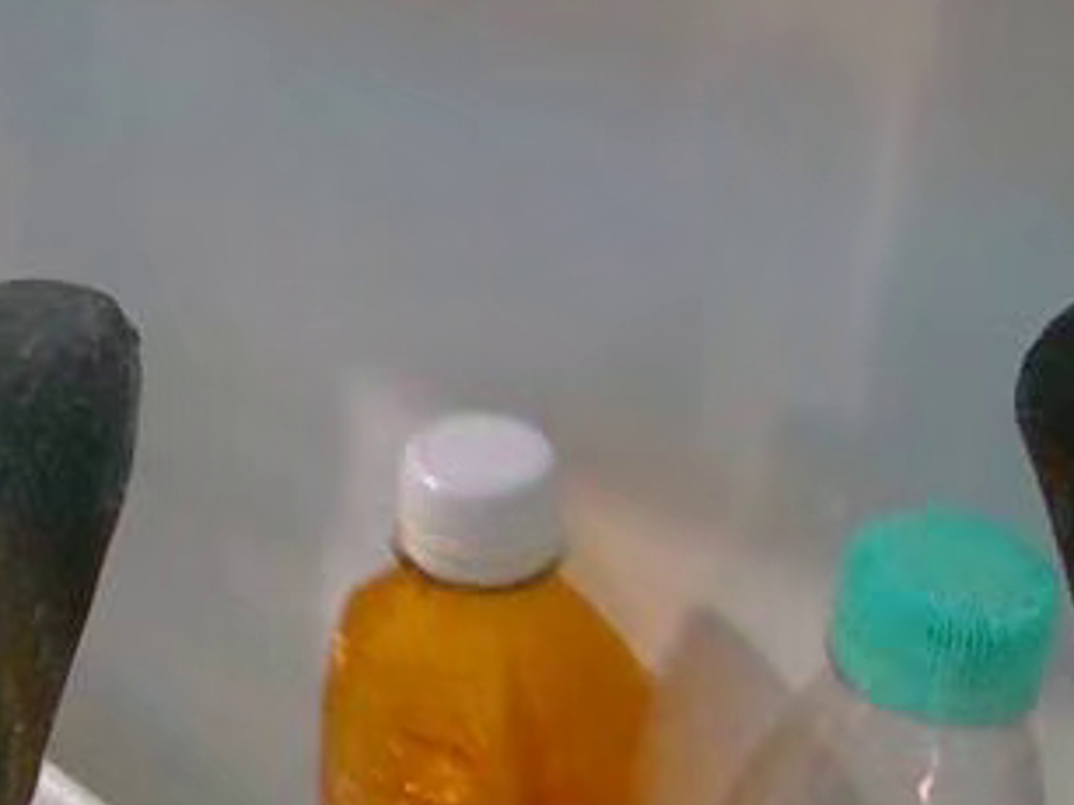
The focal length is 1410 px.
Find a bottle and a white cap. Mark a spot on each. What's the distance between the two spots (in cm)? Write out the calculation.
Bottle: pixel (484, 694), depth ~ 24.7 cm
White cap: pixel (484, 523), depth ~ 24.7 cm
Gap in the image plane ~ 3.0 cm
Depth gap = 24.7 - 24.7 = 0.0 cm
Total distance = sqrt(gap in the image plane**2 + depth gap**2) = sqrt(3.0**2 + 0.0**2) = 3.0 cm
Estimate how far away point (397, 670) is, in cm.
25.0
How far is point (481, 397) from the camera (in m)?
0.269
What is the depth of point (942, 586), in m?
0.191
